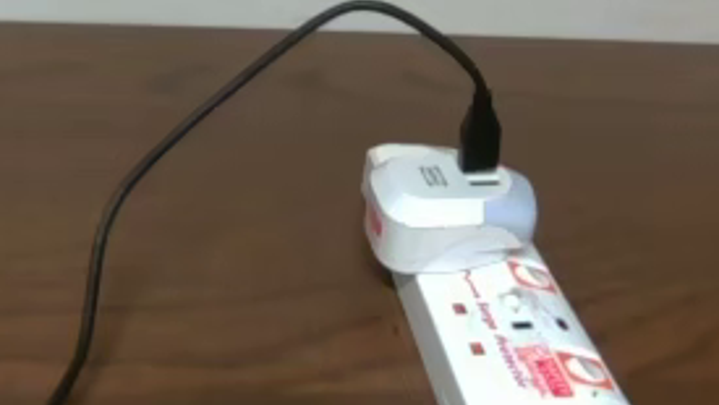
- Depth check: is the spot at (265, 84) in front of the spot at (683, 374) from the camera's point of view? (yes/no)
- No
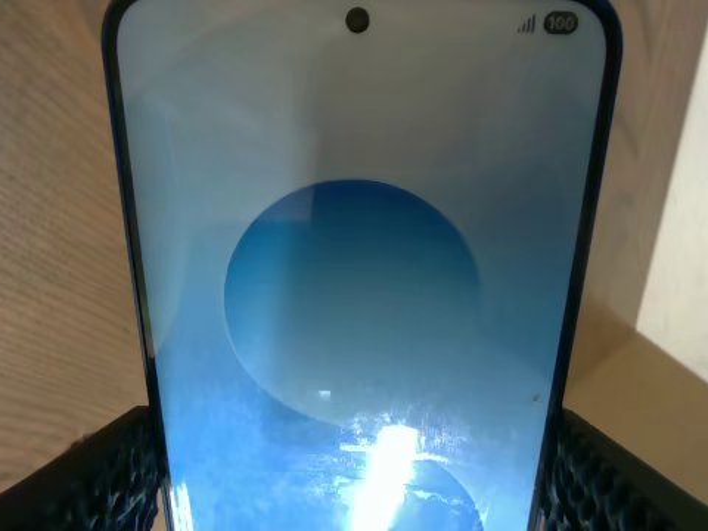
- Depth check: is the spot at (291, 323) in front of the spot at (47, 337) from the camera's point of view? (yes/no)
- Yes
